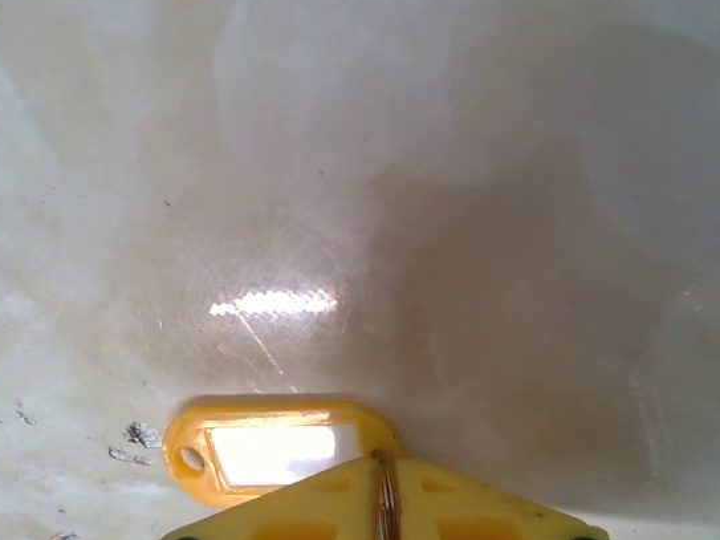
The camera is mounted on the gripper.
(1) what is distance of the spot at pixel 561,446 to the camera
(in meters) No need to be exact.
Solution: 0.08 meters
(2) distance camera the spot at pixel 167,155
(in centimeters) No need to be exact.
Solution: 8 centimeters
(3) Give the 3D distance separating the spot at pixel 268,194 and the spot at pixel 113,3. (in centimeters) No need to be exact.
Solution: 3 centimeters
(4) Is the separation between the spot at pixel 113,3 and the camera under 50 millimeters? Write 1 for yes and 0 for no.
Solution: 0
